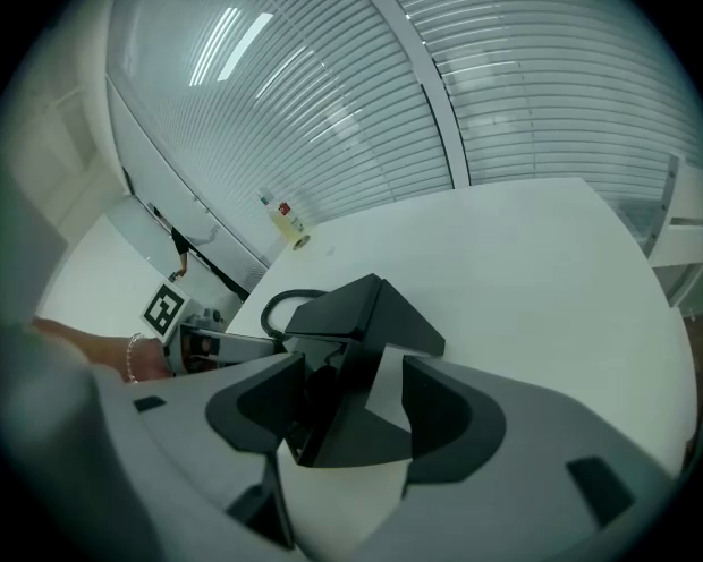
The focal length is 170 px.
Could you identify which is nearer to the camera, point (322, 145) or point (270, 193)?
point (322, 145)

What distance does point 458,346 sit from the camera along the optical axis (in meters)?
0.15

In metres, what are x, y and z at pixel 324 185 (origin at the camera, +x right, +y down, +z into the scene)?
(-0.079, -0.280, 0.458)

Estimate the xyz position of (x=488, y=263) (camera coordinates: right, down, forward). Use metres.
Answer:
(0.168, -0.021, 0.176)

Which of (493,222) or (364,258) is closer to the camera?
(493,222)

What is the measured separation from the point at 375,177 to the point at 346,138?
118 mm

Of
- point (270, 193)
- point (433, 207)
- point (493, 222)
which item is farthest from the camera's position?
point (270, 193)

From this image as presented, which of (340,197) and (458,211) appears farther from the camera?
(340,197)

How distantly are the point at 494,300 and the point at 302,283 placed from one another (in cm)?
33.4

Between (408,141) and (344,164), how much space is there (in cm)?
17.1

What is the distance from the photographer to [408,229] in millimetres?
293

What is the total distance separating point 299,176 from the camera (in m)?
0.46

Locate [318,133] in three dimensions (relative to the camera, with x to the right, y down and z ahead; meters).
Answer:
(-0.083, -0.361, 0.335)

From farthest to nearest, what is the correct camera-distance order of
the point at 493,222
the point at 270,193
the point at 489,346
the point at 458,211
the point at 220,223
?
the point at 220,223 > the point at 270,193 > the point at 458,211 > the point at 493,222 > the point at 489,346

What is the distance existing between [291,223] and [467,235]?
47.3 centimetres

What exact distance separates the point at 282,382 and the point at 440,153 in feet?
1.45

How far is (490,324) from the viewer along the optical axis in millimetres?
140

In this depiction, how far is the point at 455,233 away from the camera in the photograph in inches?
9.08

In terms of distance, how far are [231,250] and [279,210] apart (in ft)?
2.83

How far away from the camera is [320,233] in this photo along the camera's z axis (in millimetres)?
481

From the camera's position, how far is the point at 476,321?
0.15 m

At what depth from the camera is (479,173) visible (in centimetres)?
26.6

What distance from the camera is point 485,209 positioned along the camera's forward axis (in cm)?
22.6
